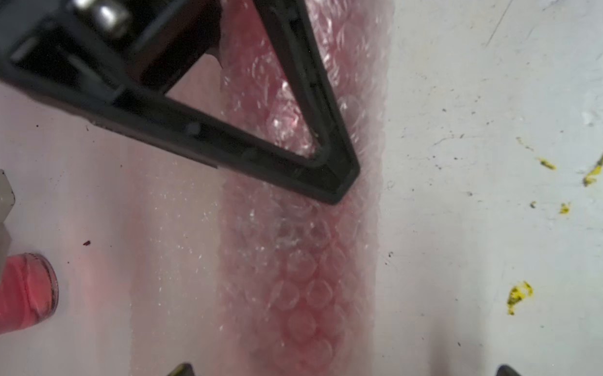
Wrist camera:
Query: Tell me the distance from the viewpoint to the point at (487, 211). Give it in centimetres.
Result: 12.5 cm
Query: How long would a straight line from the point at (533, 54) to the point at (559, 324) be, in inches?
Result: 3.8 in
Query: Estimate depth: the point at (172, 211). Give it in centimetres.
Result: 21.0 cm
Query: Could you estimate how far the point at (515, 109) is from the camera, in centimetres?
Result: 11.8 cm
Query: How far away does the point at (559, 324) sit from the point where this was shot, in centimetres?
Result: 11.4 cm
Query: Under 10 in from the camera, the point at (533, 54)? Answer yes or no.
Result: Yes
